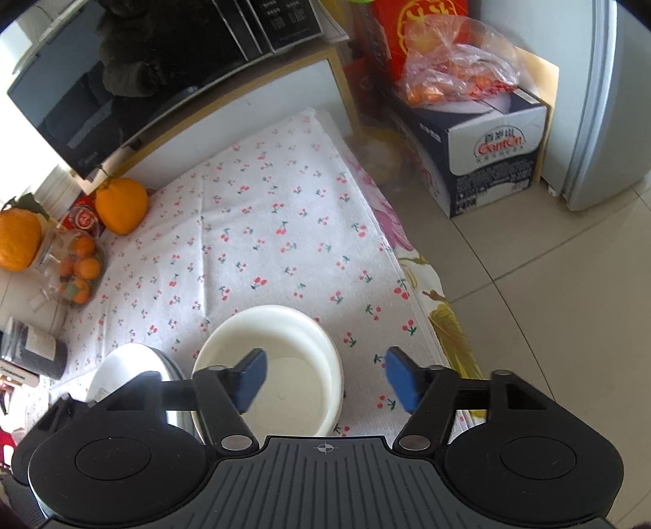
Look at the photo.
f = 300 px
How long would a straight line from the spot at (545, 252) to the spot at (193, 161) be, in millimetres?
=> 712 millimetres
Would the spot at (227, 229) be more than 640 millimetres from the camera in this shot?
=> No
Which lies at a shorter distance from the camera: the spot at (101, 154) or the spot at (419, 239)?
=> The spot at (101, 154)
Checking: how far is the spot at (419, 239) from the spot at (227, 229), in millimetres?
=> 424 millimetres
Measured from the camera, is the spot at (545, 252) farther than the spot at (205, 311)?
=> Yes
depth from camera for the spot at (193, 161)
Give it in millimetres.
=> 470 millimetres
Give the depth of the spot at (237, 166) relative to the camera. Give it in millimetres.
=> 420 millimetres
